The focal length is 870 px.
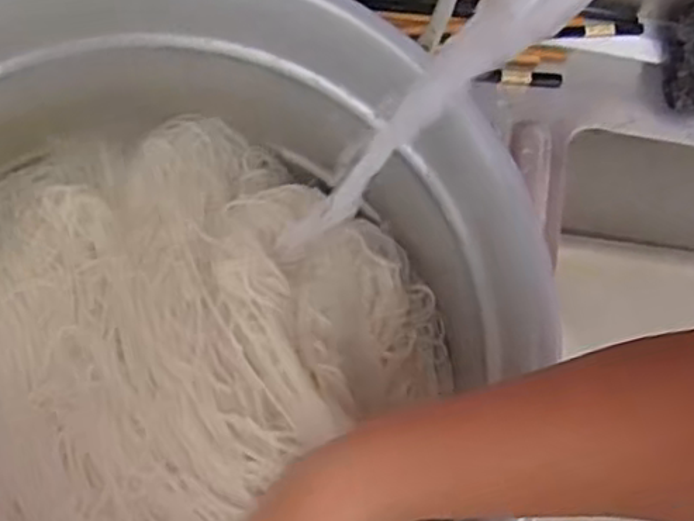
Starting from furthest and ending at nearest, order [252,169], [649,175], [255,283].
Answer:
[649,175]
[252,169]
[255,283]

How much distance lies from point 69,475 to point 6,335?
109mm

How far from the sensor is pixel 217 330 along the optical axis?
0.563 metres

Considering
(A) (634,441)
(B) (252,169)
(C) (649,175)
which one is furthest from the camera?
(C) (649,175)

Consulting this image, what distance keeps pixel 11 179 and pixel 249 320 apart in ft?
0.714

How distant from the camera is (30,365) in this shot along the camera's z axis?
56.6 centimetres

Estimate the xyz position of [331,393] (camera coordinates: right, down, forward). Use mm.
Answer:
(-10, 83, 536)

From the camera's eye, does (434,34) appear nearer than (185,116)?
Yes

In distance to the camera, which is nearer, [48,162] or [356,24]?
[356,24]

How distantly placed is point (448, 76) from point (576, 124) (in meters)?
0.205

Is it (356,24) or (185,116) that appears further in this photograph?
(185,116)

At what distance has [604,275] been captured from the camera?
0.862m

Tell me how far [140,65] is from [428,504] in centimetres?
41.7

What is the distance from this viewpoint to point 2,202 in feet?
2.045

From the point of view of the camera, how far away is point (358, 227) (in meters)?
0.651

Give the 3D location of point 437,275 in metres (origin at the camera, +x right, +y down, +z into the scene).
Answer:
(0.062, 0.011, 0.608)

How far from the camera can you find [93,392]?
553 millimetres

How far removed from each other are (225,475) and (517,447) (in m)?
0.230

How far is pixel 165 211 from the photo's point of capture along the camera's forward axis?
611 millimetres

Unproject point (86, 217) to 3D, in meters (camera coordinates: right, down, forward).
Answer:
(-0.185, -0.030, 0.608)

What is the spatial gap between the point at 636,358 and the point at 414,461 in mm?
96

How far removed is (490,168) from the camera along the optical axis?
48.8 cm

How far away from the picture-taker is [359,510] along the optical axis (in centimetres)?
36.0
